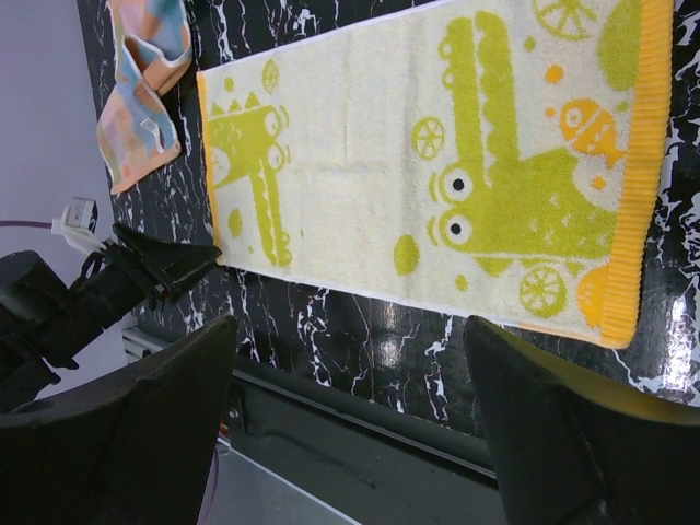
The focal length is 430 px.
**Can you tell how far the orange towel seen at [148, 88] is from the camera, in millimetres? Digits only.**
558

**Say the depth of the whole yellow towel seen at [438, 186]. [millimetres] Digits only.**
352

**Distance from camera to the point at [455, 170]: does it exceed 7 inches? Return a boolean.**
true

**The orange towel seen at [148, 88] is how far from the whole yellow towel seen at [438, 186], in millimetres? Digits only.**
432

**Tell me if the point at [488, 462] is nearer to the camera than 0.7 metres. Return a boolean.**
true

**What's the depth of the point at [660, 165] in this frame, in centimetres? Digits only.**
25.3

